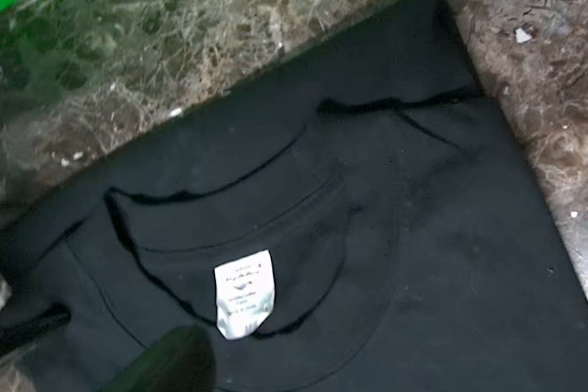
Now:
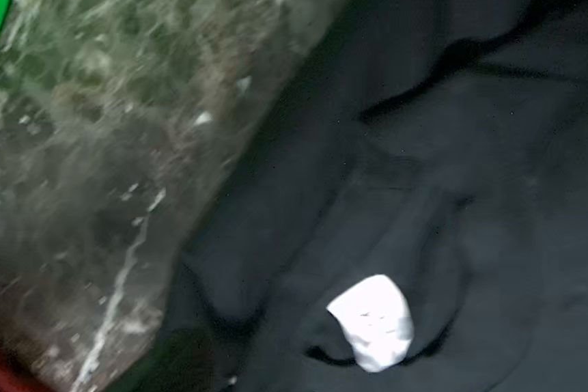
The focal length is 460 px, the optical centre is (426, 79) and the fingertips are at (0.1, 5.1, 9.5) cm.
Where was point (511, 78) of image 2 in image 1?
[415, 129]
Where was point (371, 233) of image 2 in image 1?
[280, 210]
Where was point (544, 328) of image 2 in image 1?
[382, 327]
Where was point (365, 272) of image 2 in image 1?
[259, 245]
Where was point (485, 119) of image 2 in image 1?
[392, 151]
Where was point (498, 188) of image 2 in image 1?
[384, 204]
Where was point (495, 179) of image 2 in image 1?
[384, 197]
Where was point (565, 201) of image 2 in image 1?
[426, 223]
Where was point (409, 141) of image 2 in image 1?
[341, 144]
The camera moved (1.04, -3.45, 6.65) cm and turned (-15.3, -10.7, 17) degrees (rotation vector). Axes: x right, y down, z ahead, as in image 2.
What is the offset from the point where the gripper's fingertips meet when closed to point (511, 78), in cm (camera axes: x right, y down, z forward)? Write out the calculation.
In image 1: (415, 129)
Lens distortion: small
Corrected for the turn = (415, 129) rotated by (15.3, 10.7, -17) degrees = (498, -5)
Disparity in y = -5 - 78 = -83 px
Pixels from centre = -5 - 79 = -84 px
Depth = (focal length × move down - pixels from centre × move ahead) / disparity = (460 × (-3.45) - (-84) × 6.65) / (-83) = (-1587 - (-558.6)) / (-83) = -1028.4 / (-83) = 12.4 cm
Right of the camera = (x - centre x) × depth / focal length = (511 - 426) × 12.4 / 460 = 2.3 cm
Down from the camera = (y - centre y) × depth / focal length = (78 - 79) × 12.4 / 460 = 0.0 cm
Offset = (right, down, depth) - fingertips = (2.3, 0.0, 12.4) - (0.1, 5.1, 9.5) = (2.2, -5.1, 2.9) cm
Would closing now pinch that exact spot? no
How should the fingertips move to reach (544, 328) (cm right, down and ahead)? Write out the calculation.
In image 1: (382, 327)
Lens distortion: small
Corrected for the turn = (382, 327) rotated by (15.3, 10.7, -17) degrees = (519, 178)
Disparity in y = 178 - 328 = -150 px
Pixels from centre = 178 - 79 = 99 px
Depth = (focal length × move down - pixels from centre × move ahead) / disparity = (460 × (-3.45) - 99 × 6.65) / (-150) = (-1587 - 658.35) / (-150) = -2245.35 / (-150) = 15.0 cm
Right of the camera ≈ 3.9 cm
Down from the camera ≈ 7.6 cm
Offset = (right, down, depth) - fingertips = (3.9, 7.6, 15.0) - (0.1, 5.1, 9.5) = (3.8, 2.5, 5.5) cm
Would closing now pinch that exact spot? no
